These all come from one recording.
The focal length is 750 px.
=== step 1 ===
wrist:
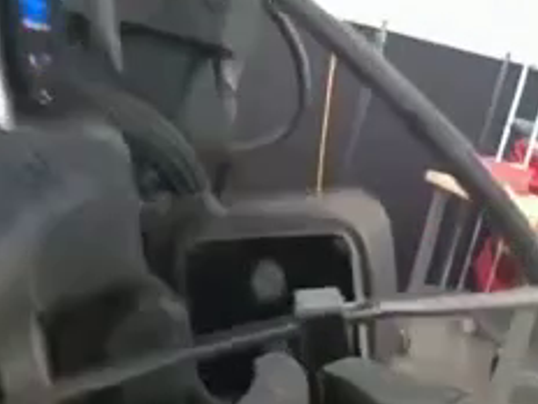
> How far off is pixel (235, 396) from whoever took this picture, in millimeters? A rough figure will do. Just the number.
177
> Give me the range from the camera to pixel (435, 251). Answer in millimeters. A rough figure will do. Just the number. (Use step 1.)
4121
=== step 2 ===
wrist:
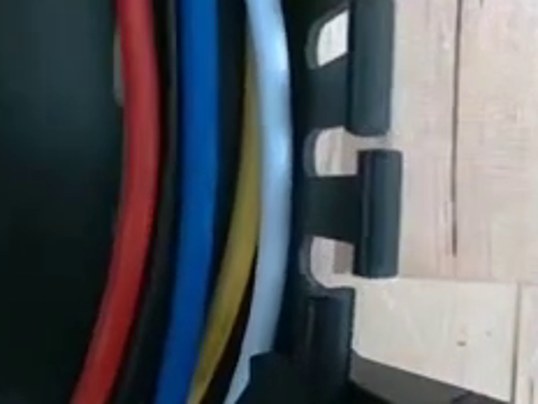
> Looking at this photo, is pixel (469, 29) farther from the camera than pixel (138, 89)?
yes
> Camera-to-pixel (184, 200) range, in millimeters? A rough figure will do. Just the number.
103
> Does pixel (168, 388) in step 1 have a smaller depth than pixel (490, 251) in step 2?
no
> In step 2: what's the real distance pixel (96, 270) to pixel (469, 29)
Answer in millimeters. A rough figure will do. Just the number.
71
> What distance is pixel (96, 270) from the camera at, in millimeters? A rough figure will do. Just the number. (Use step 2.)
108
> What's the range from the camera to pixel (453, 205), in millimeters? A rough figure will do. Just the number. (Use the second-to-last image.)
4082
